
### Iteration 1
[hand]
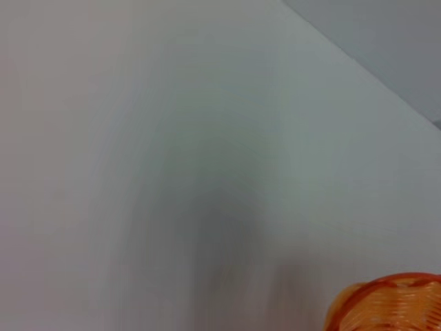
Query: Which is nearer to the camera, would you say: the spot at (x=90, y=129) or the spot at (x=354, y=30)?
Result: The spot at (x=90, y=129)

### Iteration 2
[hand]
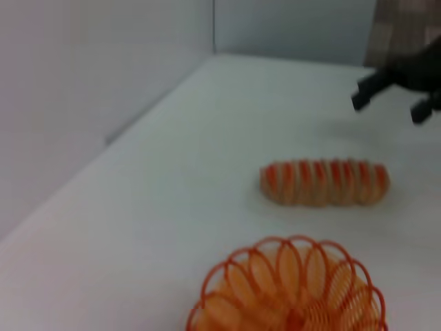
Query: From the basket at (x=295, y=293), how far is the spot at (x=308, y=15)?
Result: 63.8 cm
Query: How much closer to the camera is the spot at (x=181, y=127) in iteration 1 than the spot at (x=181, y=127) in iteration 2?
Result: 37.3 cm
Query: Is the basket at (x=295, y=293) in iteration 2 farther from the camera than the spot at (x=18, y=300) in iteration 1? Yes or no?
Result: Yes
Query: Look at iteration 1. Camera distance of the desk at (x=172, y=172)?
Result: 22.9 cm
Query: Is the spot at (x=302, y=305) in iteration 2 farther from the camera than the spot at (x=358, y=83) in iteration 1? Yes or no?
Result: No
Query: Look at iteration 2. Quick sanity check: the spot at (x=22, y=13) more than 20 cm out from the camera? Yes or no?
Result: Yes
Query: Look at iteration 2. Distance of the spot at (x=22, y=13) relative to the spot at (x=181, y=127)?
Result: 27.0 cm
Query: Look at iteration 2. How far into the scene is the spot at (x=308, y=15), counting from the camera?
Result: 83.1 cm
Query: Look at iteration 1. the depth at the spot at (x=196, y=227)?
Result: 22.9 cm
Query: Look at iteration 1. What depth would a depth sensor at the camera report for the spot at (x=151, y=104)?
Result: 23.4 cm
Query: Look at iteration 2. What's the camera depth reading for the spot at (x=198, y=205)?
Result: 47.1 cm
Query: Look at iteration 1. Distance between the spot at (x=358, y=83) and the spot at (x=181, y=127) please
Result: 23.9 cm
